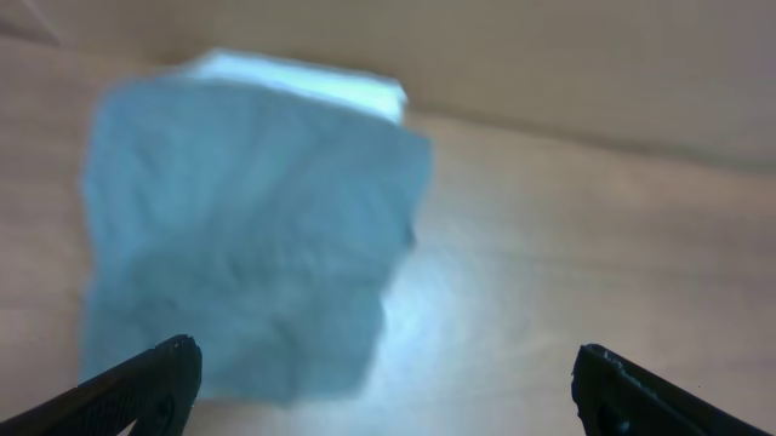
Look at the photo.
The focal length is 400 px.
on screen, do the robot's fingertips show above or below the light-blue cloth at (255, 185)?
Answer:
below
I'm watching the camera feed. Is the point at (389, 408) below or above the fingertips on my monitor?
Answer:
below
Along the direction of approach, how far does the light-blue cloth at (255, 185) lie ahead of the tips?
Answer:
22.5 cm
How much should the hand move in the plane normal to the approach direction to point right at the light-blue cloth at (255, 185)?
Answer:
left by 10.8 cm, then down by 4.3 cm
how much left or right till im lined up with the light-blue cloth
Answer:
left by 10.8 cm
